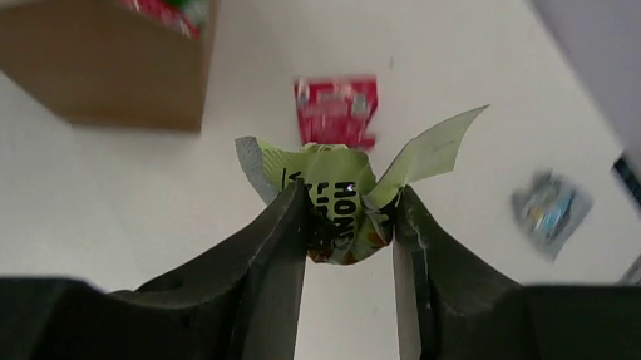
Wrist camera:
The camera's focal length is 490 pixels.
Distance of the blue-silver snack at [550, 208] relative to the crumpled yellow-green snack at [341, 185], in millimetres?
Straight line: 501 mm.
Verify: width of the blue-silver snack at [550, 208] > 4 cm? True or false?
True.
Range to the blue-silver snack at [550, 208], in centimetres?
The blue-silver snack at [550, 208] sits about 58.1 cm away.
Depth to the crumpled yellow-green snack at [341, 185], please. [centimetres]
Somewhere near 13.6 cm.
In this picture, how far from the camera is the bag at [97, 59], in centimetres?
The depth is 26.3 cm.
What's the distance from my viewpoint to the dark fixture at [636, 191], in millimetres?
Estimated at 655 mm.
